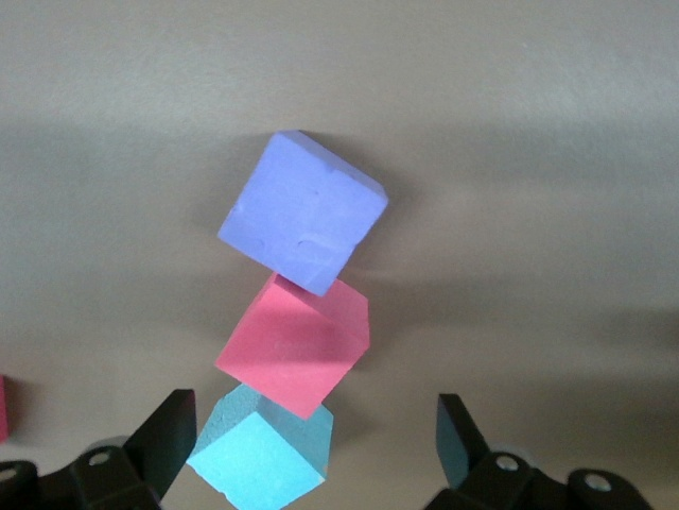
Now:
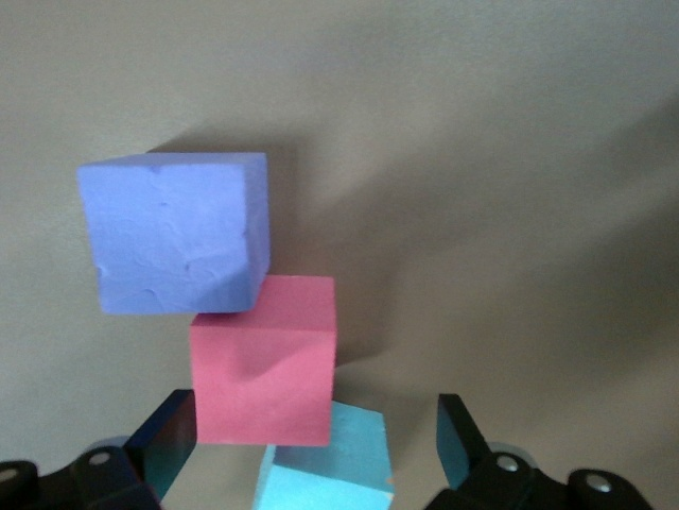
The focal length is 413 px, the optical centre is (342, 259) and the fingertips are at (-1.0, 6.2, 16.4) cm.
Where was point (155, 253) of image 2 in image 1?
[285, 220]
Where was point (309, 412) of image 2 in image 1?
[309, 389]
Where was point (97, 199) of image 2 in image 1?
[274, 160]
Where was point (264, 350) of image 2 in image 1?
[312, 329]
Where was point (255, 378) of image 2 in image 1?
[291, 344]
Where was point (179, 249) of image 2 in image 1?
[304, 227]
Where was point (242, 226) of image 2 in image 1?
[358, 240]
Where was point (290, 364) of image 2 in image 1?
[321, 349]
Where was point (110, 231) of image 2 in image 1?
[266, 186]
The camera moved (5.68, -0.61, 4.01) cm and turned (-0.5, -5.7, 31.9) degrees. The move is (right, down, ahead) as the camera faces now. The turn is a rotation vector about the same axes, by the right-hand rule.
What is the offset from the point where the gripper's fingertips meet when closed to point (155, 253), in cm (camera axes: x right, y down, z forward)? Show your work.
Same point in image 1: (285, 220)
Lens distortion: small
Corrected for the turn = (285, 220) rotated by (0.5, 5.7, -31.9) degrees = (312, 242)
Shift in x = 312 - 155 = 157 px
Pixels from centre = 312 - 342 = -30 px
Depth = (focal length · move right - pixels from centre · move ahead) / shift = (413 · 5.68 - (-30) · 4.01) / 157 = (2345.84 - (-120.3)) / 157 = 2466.14 / 157 = 15.7 cm
Right of the camera = (x - centre x) · depth / focal length = (155 - 342) · 15.7 / 413 = -7.1 cm
Down from the camera = (y - centre y) · depth / focal length = (253 - 259) · 15.7 / 413 = -0.2 cm
From the fingertips = (right, down, depth) - fingertips = (-7.1, -0.2, 15.7) - (-1.0, 6.2, 16.4) = (-6.1, -6.4, -0.7) cm
Would closing now pinch that exact spot? no
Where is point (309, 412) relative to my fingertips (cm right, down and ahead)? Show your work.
Same point in image 1: (309, 389)
Lens distortion: small
Corrected for the turn = (309, 389) rotated by (0.5, 5.7, -31.9) degrees = (421, 373)
Shift in x = 421 - 309 = 112 px
Pixels from centre = 421 - 342 = 79 px
Depth = (focal length · move right - pixels from centre · move ahead) / shift = (413 · 5.68 - 79 · 4.01) / 112 = (2345.84 - 316.79) / 112 = 2029.05 / 112 = 18.1 cm
Right of the camera = (x - centre x) · depth / focal length = (309 - 342) · 18.1 / 413 = -1.4 cm
Down from the camera = (y - centre y) · depth / focal length = (412 - 259) · 18.1 / 413 = 6.7 cm
From the fingertips = (right, down, depth) - fingertips = (-1.4, 6.7, 18.1) - (-1.0, 6.2, 16.4) = (-0.4, 0.5, 1.7) cm
Would closing now pinch that exact spot? no
